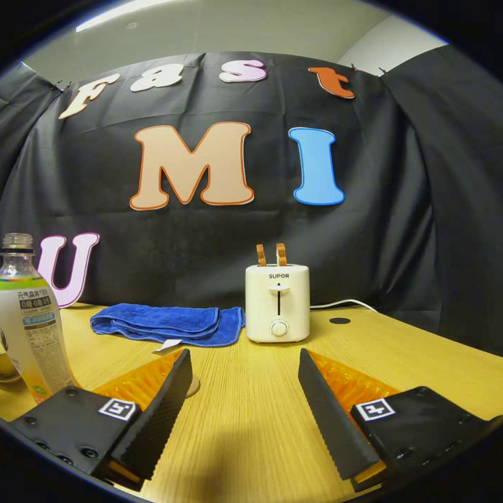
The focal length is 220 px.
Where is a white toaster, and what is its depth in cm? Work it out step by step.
Location: (277, 283)
Endpoints: (245, 303), (309, 303)
Size in pixels = 309 − 245 = 64 px
Physical size ≈ 12.5 cm
Depth = focal length × physical size ÷ size in pixels = 220 × 12.5 ÷ 64 = 43.0 cm
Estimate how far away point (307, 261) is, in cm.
67.3
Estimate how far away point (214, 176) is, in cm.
62.5
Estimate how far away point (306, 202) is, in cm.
66.1
